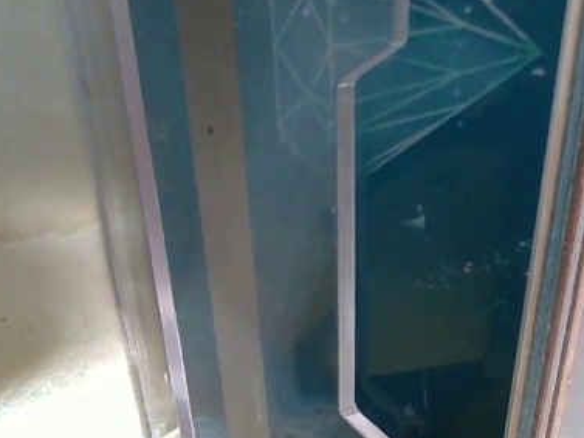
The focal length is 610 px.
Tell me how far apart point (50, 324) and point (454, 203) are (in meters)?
0.066

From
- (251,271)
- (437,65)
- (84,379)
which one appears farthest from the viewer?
(84,379)

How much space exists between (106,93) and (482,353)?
0.213 feet

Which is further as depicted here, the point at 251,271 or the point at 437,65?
the point at 251,271

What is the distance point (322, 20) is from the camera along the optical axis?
6.6 cm

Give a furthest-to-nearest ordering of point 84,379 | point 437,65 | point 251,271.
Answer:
1. point 84,379
2. point 251,271
3. point 437,65

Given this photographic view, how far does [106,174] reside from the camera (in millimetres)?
96

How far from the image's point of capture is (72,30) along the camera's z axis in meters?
0.087

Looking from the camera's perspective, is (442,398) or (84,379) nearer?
(442,398)

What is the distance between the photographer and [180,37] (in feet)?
0.249

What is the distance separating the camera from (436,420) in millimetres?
81

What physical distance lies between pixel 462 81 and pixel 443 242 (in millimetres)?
18

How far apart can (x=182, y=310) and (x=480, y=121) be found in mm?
53

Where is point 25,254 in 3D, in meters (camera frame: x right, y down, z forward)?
(-0.040, 0.005, 0.091)

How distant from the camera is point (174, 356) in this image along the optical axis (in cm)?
9.9

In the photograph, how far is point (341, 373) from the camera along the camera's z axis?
0.083 m

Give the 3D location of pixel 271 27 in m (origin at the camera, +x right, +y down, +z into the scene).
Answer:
(-0.002, -0.021, 0.069)

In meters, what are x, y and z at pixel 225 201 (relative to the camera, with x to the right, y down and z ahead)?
(-0.009, -0.002, 0.081)

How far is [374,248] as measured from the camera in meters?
0.074

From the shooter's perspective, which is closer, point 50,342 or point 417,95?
point 417,95

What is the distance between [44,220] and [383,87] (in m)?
0.055

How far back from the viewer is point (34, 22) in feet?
0.274
